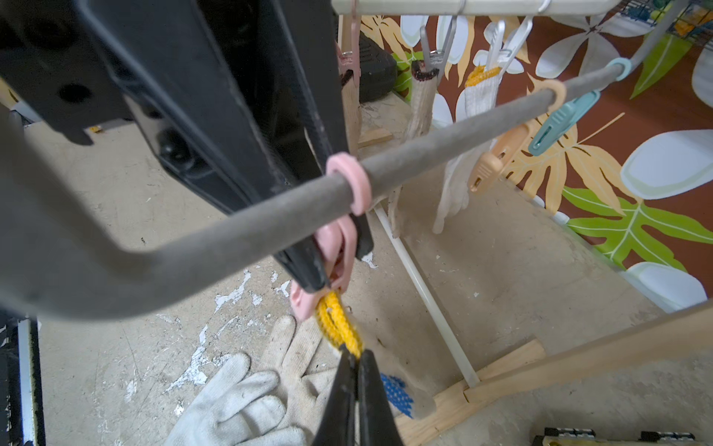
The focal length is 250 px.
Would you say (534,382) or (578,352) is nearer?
(578,352)

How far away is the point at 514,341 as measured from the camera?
33.2cm

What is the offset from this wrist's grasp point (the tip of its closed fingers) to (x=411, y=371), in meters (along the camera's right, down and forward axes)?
(0.067, 0.118, 0.207)

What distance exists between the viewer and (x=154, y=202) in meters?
0.399

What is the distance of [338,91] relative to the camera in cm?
7.6

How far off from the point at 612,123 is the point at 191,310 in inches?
25.08

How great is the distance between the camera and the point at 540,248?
41.7 centimetres

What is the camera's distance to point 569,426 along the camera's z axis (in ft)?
0.937

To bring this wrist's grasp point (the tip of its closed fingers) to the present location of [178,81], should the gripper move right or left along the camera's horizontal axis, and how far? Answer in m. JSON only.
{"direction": "left", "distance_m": 0.038}

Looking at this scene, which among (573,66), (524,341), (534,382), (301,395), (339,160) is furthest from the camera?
(573,66)

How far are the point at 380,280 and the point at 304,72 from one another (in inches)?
12.48

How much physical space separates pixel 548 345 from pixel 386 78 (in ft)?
1.805

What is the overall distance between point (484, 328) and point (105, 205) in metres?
0.588

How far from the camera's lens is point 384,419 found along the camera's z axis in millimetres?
64

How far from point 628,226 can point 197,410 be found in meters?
0.646

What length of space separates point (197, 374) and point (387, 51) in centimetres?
72.6

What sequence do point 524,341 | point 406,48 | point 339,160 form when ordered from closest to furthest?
point 339,160 → point 524,341 → point 406,48

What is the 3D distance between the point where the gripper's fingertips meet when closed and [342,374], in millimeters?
18

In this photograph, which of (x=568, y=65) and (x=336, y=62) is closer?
(x=336, y=62)

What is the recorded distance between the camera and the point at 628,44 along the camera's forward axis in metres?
0.324

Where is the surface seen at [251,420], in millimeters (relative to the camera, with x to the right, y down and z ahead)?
(-107, 190, 257)

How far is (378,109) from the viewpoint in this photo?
59.0 cm

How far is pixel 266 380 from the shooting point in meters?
0.277

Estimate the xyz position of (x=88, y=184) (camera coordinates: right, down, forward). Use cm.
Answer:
(-43.5, -5.8, 40.6)

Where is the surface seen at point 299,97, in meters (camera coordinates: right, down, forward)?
(-0.017, -0.035, 0.075)

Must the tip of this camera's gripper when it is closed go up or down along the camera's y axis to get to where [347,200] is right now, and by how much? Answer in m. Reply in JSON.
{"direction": "up", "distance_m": 0.056}
